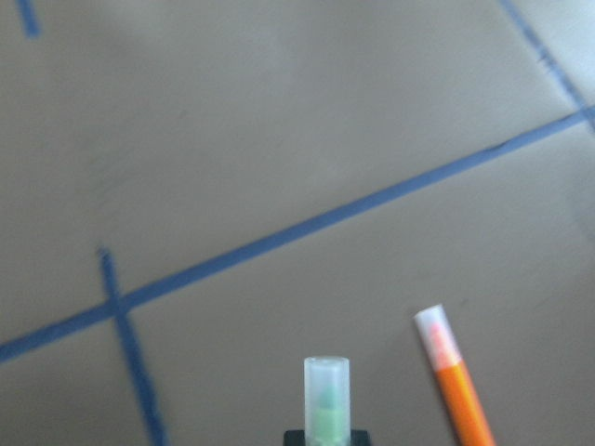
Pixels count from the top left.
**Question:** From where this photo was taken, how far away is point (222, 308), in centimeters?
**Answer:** Approximately 26.8 cm.

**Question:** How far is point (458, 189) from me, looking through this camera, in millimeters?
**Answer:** The depth is 328 mm.

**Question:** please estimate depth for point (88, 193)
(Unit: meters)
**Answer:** The camera is 0.281 m from point (88, 193).

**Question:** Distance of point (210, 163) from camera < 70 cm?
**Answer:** Yes

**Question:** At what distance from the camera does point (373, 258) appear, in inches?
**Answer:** Looks like 11.6 in.

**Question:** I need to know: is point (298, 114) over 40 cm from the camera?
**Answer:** No

